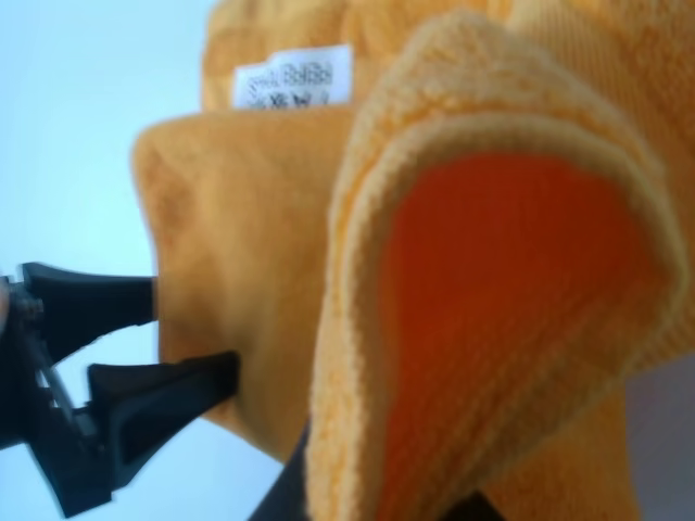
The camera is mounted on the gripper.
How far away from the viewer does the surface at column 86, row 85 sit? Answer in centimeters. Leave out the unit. 42.4
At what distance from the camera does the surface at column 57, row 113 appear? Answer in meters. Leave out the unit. 0.461
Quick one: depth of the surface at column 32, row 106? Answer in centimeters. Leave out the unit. 49.1
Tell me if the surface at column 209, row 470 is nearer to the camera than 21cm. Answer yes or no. no
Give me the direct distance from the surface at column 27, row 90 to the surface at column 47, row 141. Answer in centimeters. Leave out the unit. 4.9
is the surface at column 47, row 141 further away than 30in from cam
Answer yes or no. no
